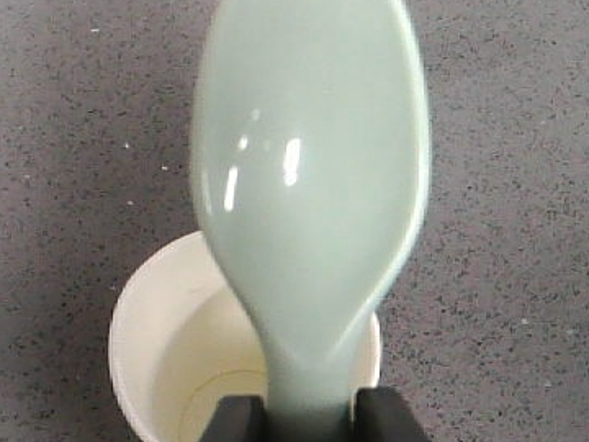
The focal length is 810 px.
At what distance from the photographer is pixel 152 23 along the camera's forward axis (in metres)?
0.48

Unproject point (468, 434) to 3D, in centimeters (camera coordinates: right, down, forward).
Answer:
(8.1, 9.9, 37.3)

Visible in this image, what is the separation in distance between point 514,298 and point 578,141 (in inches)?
4.29

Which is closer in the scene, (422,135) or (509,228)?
(422,135)

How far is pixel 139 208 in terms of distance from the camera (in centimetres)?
41.9

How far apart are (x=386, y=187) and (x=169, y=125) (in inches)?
13.64

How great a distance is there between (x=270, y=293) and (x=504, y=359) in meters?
0.30

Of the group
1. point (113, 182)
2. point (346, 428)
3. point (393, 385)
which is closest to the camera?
point (346, 428)

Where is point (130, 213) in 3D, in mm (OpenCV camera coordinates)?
(-85, -4, 418)

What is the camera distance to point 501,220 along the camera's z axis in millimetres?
430

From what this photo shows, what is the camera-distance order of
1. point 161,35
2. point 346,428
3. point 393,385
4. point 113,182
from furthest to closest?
1. point 161,35
2. point 113,182
3. point 393,385
4. point 346,428

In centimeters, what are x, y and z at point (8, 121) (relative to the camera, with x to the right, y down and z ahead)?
(-15.3, -5.3, 43.9)

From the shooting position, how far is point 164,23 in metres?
0.48

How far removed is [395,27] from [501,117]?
1.213 ft

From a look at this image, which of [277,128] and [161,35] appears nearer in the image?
[277,128]

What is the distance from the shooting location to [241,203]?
11.2cm

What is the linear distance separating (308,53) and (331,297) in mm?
33

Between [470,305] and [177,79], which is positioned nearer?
[470,305]

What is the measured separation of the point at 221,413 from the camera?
0.11 m

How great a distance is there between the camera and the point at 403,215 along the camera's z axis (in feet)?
0.37

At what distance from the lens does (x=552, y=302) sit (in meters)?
0.41

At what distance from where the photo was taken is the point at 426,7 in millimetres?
497

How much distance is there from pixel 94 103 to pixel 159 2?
0.08m
